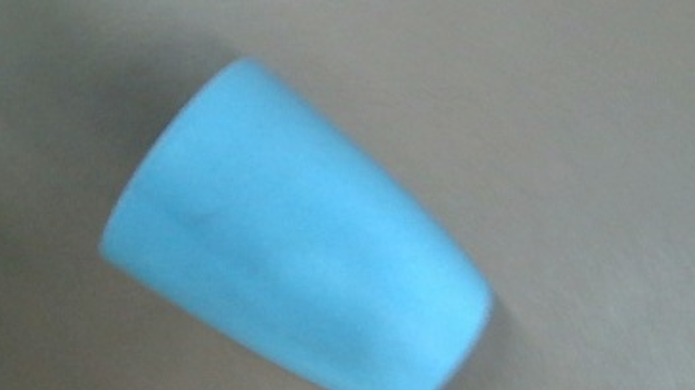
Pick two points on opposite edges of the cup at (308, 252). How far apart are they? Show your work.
Actual span: about 6.9 cm
Endpoints: (240, 344), (374, 165)
Apparent span = sqrt((374 - 240)^2 + (344 - 165)^2) = 224 px
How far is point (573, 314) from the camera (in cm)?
25.9
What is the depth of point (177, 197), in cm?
19.3
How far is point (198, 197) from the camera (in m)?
0.19
